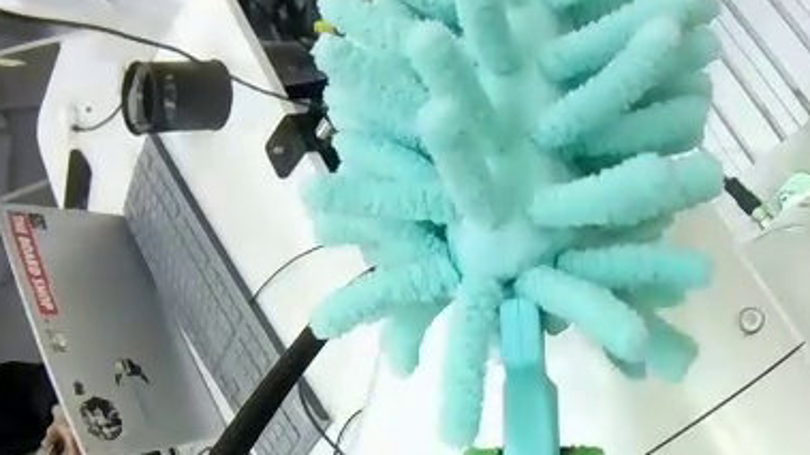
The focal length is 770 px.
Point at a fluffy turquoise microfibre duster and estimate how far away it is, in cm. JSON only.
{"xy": [516, 97], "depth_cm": 11.3}
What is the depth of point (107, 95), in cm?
96.4
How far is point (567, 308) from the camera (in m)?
0.114
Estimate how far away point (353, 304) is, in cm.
12.6
